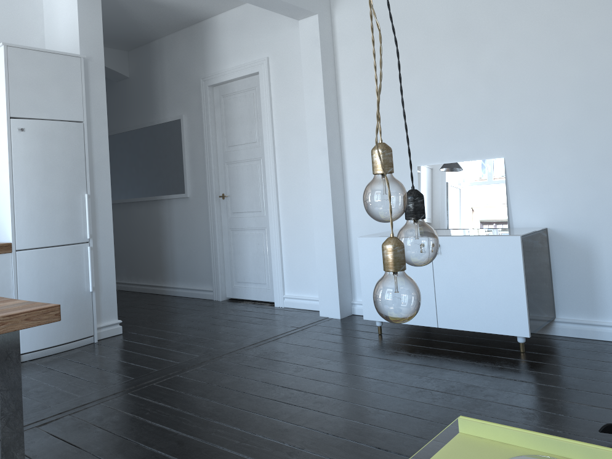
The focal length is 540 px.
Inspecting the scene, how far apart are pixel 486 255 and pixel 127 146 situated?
16.5 feet

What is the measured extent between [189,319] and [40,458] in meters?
2.64

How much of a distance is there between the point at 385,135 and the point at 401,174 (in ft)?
1.18

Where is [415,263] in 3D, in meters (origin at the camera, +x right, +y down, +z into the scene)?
(0.19, 0.06, 0.94)

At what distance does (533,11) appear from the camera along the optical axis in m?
3.64

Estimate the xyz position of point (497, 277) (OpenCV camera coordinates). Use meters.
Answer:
(1.19, 0.29, 3.45)

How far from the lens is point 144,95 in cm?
664

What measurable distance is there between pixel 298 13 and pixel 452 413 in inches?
133

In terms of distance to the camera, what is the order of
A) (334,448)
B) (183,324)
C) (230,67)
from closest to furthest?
(334,448), (183,324), (230,67)

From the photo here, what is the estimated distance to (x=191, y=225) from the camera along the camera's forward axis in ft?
20.5

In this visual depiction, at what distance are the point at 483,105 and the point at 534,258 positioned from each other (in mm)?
5812

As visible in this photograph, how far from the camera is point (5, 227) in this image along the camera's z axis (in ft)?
13.4

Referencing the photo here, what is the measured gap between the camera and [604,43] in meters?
3.39

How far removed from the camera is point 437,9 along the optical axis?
4079mm

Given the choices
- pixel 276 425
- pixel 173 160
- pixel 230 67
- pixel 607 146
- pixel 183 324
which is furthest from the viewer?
pixel 173 160

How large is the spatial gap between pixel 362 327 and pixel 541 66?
2353mm

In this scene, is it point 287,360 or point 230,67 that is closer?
point 287,360

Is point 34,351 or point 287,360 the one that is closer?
point 287,360

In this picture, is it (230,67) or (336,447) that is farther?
(230,67)

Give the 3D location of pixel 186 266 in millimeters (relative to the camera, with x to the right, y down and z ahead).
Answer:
(-1387, 424, 6364)

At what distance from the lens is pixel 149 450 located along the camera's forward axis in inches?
98.8

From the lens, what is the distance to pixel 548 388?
2.88 metres

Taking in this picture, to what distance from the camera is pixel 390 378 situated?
3.19 meters
